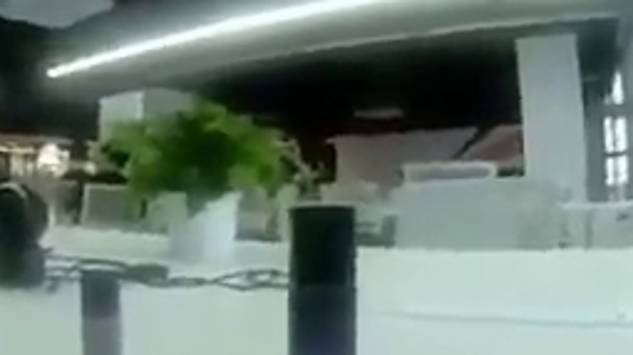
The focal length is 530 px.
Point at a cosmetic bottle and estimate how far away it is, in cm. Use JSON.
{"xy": [318, 333], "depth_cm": 21.9}
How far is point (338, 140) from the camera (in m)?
5.265
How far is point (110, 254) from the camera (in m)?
1.022
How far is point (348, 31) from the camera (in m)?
4.643
